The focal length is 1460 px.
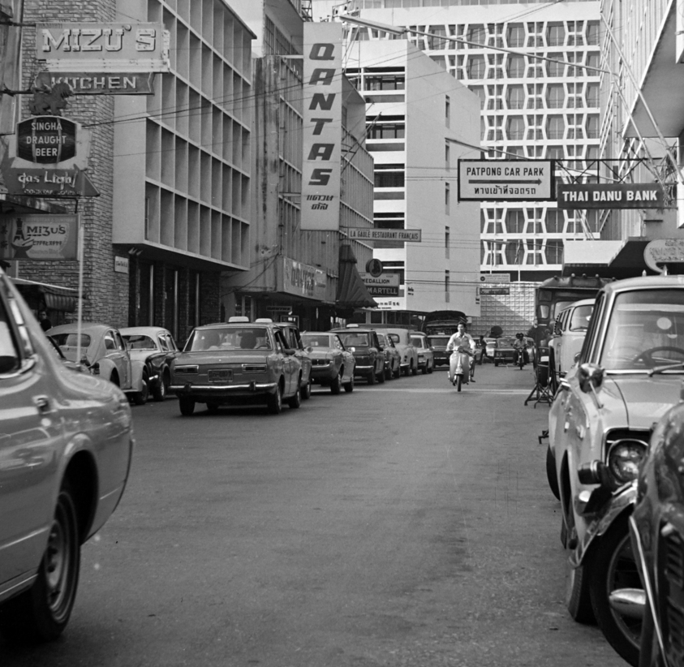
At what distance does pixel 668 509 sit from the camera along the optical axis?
3797 mm

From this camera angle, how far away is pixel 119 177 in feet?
136

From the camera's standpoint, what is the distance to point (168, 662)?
615cm

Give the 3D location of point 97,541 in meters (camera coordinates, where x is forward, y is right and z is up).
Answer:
(9.63, -1.58, -1.34)

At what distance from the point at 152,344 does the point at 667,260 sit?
12.4m

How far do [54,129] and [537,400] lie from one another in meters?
11.6

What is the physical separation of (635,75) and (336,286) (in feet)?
141

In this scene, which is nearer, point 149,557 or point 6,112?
point 149,557

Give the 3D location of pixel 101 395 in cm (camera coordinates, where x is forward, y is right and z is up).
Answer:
(708, -115, -29)

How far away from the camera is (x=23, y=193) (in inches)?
1133

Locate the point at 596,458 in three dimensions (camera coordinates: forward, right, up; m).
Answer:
(7.60, 1.32, -0.65)

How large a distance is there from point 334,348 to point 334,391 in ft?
3.53

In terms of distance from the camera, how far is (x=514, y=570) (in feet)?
28.3

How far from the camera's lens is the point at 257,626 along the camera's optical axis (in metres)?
6.90

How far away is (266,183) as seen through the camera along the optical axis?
60666mm

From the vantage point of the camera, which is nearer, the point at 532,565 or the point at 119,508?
the point at 532,565

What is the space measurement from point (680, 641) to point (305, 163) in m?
54.8

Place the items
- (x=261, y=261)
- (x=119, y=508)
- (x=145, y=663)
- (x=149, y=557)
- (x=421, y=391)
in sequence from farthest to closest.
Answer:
1. (x=261, y=261)
2. (x=421, y=391)
3. (x=119, y=508)
4. (x=149, y=557)
5. (x=145, y=663)

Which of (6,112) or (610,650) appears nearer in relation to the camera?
(610,650)

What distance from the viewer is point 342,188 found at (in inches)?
3037

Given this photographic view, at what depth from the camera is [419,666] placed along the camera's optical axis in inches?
240

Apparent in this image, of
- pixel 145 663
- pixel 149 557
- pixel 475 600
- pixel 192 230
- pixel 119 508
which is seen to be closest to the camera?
pixel 145 663

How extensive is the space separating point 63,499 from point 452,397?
92.3 feet
